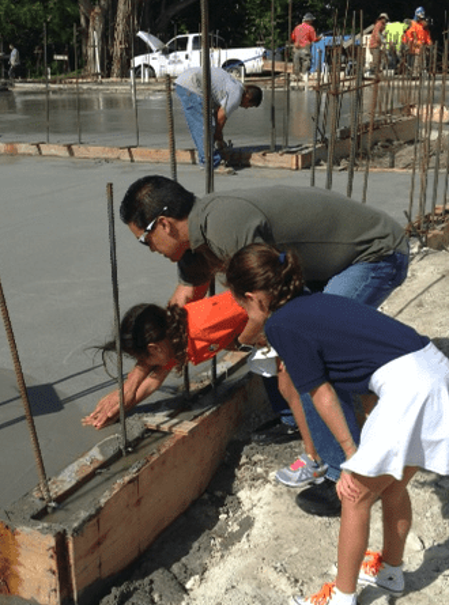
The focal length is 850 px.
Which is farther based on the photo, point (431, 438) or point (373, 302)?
point (373, 302)

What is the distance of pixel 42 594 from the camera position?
9.21 ft

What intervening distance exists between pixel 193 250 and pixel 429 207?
4.26 metres

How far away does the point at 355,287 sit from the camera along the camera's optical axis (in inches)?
130

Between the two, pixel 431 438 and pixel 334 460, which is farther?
pixel 334 460

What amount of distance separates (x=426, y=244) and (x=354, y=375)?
3.77 metres

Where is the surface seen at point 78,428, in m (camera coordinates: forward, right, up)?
(3.46, -0.60, -0.52)

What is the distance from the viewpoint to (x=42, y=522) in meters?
2.77

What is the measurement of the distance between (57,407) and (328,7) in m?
28.4

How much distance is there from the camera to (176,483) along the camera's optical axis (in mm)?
3377

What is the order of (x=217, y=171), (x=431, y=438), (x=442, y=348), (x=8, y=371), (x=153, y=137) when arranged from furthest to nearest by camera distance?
(x=153, y=137) > (x=217, y=171) > (x=442, y=348) > (x=8, y=371) > (x=431, y=438)

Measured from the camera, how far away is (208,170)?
3.68 m

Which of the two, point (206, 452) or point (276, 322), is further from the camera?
point (206, 452)

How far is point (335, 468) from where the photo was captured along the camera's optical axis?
3274 mm

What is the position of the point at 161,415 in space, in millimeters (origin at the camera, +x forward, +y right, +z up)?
(3492, -262, -468)

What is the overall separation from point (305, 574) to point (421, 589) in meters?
0.41

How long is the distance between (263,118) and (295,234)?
33.0 feet

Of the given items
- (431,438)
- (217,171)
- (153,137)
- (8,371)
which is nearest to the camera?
(431,438)

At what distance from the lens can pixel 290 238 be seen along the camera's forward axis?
10.5ft

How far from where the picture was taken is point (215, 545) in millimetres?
3328

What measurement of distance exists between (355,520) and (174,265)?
3213 millimetres

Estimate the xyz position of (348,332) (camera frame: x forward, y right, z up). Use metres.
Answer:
(2.58, 0.38, -0.09)

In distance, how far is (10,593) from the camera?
9.41 ft
